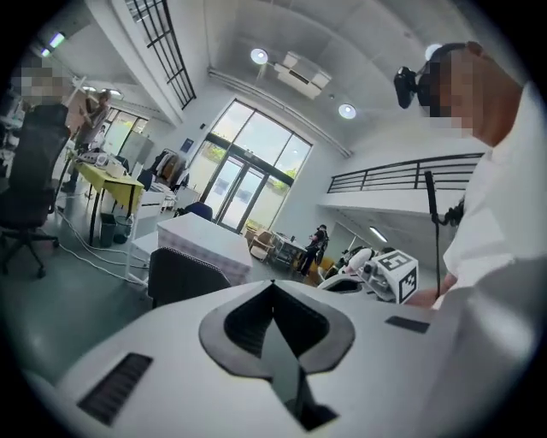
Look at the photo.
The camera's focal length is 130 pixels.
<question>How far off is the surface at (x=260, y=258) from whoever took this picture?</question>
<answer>331.6 cm</answer>
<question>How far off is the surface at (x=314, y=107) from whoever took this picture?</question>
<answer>376.5 cm</answer>
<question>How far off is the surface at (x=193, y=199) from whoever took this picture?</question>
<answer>339.5 cm</answer>
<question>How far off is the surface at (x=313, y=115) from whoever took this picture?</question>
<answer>381.6 cm</answer>
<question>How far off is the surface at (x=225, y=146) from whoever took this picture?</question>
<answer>381.7 cm</answer>
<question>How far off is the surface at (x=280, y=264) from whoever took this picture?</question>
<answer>332.2 cm</answer>
